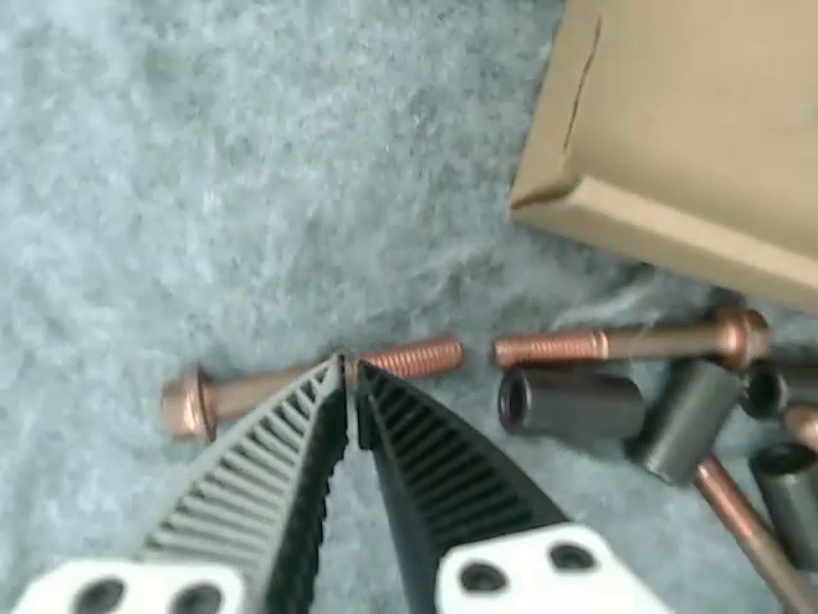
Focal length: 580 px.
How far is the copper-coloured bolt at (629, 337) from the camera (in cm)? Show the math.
Physical size ≈ 7.1 cm
Opposite edges: (497, 337), (767, 337)
Apparent size = 767 − 497 = 270 px
Distance = focal length × physical size ÷ apparent size = 580 × 7.1 ÷ 270 = 15.3 cm
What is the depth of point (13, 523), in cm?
14.0
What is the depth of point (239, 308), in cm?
14.6
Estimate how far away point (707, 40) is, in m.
0.162
